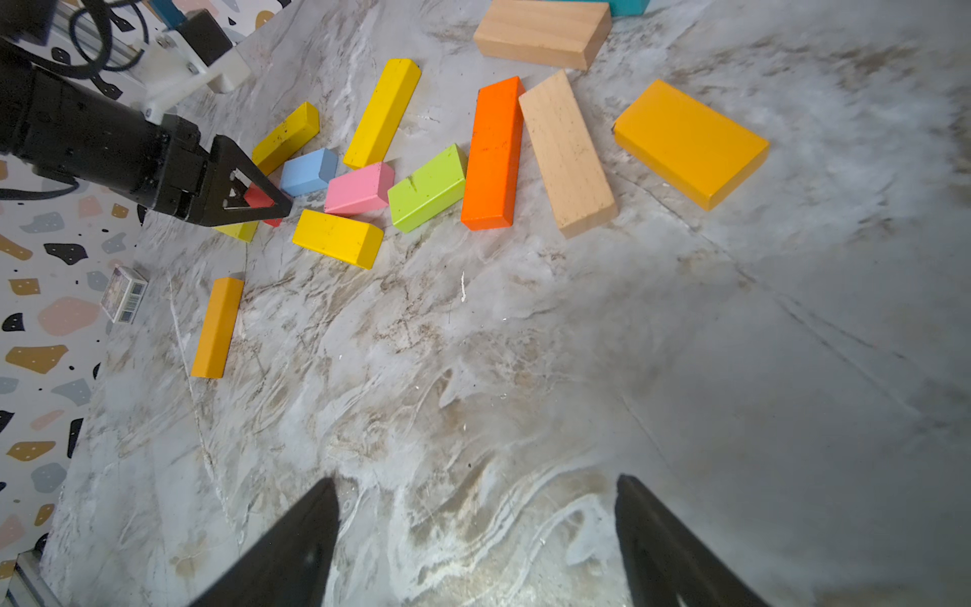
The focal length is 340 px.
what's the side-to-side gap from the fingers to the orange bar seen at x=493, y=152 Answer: About 0.3 in to the right.
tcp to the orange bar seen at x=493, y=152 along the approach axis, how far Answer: Approximately 6.2 in.
